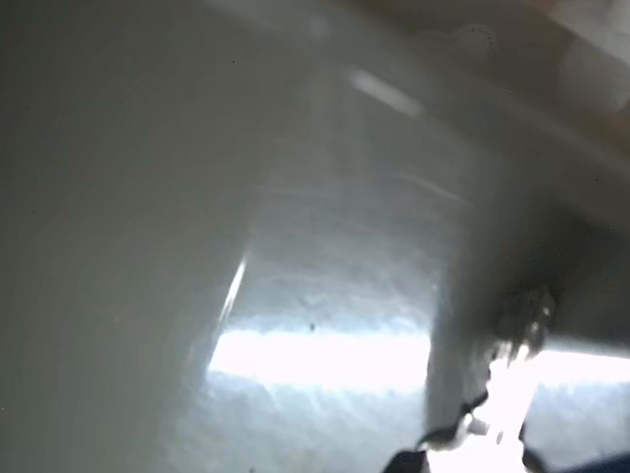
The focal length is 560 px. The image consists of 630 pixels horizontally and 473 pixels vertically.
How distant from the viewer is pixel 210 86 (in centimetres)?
9.5

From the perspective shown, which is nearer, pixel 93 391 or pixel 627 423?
pixel 627 423

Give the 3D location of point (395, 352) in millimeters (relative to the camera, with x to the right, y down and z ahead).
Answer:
(15, 19, 105)

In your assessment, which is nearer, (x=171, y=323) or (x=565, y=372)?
(x=565, y=372)

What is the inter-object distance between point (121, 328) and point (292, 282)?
34mm

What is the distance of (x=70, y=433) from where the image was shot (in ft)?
0.456

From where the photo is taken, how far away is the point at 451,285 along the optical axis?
0.095m

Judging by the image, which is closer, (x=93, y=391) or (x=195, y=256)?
(x=195, y=256)

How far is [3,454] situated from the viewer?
5.82 inches

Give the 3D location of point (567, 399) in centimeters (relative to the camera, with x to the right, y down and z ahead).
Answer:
(4.4, 2.8, 9.5)

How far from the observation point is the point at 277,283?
0.353 ft

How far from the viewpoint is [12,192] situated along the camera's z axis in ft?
0.377

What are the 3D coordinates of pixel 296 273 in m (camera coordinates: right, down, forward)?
(-0.002, 0.006, 0.105)

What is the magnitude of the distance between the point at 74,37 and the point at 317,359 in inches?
2.41

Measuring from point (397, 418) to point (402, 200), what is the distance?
0.135ft

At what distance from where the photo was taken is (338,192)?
9.6cm

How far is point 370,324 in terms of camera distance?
0.104 meters

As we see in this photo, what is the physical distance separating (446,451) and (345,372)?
0.074ft

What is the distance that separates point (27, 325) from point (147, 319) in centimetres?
2.2

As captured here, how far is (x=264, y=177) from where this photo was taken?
9.9 centimetres

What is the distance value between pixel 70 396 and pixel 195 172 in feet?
0.179
